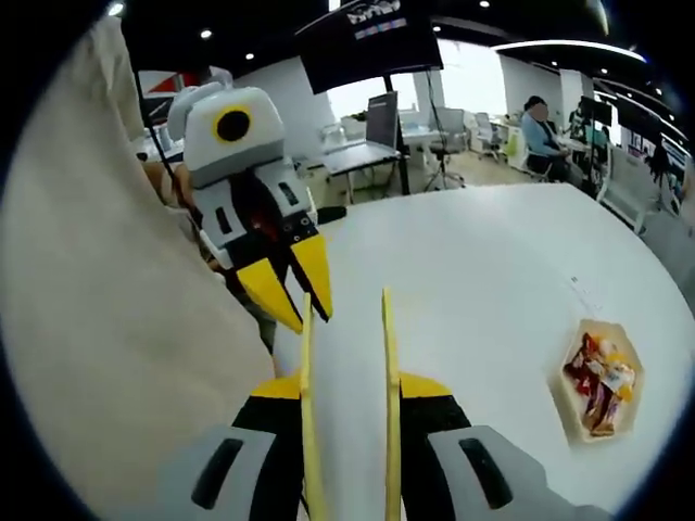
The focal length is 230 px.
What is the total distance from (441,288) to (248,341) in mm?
315

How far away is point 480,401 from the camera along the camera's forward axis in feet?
0.71

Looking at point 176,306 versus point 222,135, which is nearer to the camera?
point 222,135

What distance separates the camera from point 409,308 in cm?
35.6

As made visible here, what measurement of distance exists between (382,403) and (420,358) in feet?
0.26

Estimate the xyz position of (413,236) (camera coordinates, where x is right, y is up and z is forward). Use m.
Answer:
(0.141, 0.074, 0.511)

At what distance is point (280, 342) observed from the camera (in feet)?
1.15

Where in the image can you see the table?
[597,380]

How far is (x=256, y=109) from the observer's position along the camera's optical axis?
11.7cm

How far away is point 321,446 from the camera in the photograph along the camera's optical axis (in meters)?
0.21

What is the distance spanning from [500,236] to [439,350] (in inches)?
13.20

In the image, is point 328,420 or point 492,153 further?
point 492,153

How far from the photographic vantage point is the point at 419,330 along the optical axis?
0.32 m

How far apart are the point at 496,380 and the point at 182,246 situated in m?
0.42

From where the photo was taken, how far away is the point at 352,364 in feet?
0.99

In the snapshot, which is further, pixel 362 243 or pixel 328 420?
pixel 362 243

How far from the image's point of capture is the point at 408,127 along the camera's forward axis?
2.04m

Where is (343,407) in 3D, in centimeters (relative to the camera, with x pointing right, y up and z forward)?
(-1.0, -17.6, 25.2)

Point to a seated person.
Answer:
(540, 125)
